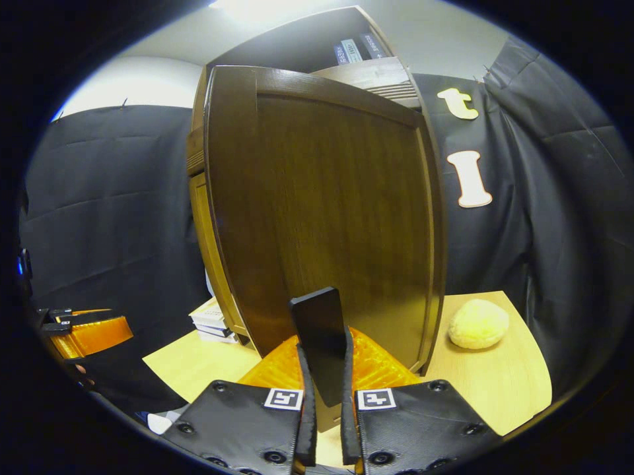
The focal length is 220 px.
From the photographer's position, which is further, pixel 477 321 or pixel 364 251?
pixel 477 321

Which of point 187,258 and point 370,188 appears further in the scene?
point 187,258

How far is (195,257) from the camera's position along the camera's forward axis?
1157 mm

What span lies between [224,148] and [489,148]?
121.9cm

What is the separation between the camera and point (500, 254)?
0.77 metres

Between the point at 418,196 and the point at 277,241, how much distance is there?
19.5 cm

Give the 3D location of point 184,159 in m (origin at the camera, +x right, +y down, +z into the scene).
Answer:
(-0.927, -0.617, 1.168)

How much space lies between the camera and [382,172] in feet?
0.67

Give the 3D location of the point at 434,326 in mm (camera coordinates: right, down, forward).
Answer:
(209, 181, 307)

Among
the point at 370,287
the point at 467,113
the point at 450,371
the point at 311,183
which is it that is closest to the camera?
the point at 311,183

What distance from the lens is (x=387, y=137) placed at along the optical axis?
0.20 m

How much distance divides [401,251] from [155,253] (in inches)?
47.92

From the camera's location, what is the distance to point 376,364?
0.291 ft

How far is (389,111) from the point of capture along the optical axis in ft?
0.65

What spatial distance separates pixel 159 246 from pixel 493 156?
74.15 inches

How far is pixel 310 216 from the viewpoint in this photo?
158 millimetres

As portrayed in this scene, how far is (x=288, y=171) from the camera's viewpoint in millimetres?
143

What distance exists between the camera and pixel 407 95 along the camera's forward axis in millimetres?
225

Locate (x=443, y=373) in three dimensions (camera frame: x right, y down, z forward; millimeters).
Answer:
(309, 385, 352)

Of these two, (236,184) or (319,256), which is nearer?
(236,184)

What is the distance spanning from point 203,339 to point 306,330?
784 mm

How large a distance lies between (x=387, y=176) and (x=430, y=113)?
1035mm

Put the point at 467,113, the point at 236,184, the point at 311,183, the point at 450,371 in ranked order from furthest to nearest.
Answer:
the point at 467,113, the point at 450,371, the point at 311,183, the point at 236,184
